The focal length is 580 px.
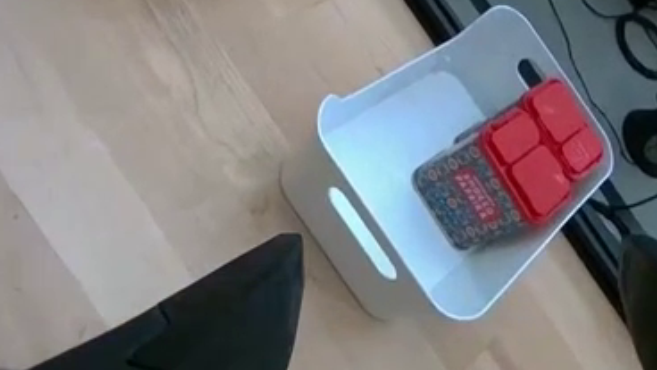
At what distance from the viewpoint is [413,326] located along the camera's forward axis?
36.8cm

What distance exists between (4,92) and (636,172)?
194.2 cm

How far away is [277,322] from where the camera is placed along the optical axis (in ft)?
0.30

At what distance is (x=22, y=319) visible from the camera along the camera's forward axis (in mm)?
290

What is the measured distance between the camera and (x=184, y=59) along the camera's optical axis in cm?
36.3

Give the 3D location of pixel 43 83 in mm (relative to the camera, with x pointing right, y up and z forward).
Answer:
(-149, 55, 326)

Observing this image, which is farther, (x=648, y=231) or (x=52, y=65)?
(x=648, y=231)

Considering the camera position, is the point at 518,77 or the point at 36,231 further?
the point at 518,77

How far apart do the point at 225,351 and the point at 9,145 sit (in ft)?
0.92

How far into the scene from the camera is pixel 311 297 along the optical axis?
348mm

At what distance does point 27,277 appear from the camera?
11.65 inches

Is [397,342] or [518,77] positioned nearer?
[397,342]

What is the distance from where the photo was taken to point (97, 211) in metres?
0.32

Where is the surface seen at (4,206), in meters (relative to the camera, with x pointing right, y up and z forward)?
(-0.154, -0.010, 0.301)

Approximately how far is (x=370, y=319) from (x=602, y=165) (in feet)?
0.60

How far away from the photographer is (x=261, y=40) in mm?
388

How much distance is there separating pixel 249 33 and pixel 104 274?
174mm
